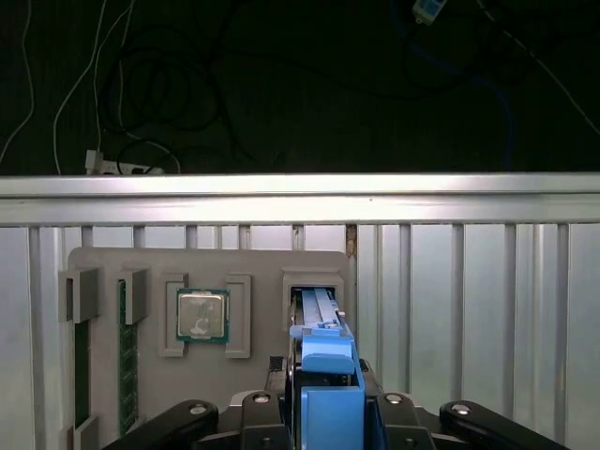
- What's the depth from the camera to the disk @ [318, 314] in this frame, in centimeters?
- 18.4 cm.
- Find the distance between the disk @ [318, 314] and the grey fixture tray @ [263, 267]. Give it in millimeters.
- 96 mm.
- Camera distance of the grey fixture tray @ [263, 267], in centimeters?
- 27.2 cm.
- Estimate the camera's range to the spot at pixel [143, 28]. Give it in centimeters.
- 110.8 cm.
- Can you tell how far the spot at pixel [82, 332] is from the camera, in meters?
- 0.265 m.
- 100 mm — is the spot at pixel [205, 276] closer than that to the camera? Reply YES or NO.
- NO.
